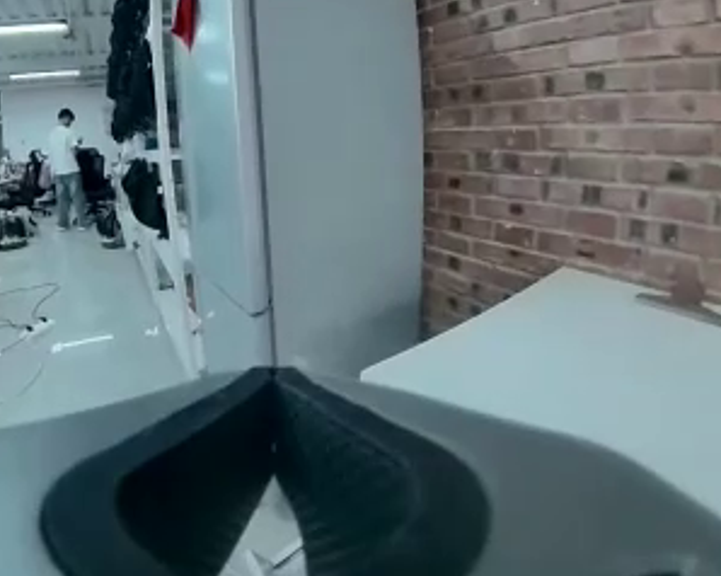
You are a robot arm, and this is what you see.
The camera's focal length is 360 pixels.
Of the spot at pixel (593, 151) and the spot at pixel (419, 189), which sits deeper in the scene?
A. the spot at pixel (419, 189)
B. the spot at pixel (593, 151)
A.
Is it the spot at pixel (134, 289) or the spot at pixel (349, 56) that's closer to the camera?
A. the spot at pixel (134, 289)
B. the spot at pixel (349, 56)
B.
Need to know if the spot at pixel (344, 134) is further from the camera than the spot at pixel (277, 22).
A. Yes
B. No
A.
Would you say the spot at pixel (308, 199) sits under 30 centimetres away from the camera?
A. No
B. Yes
A.
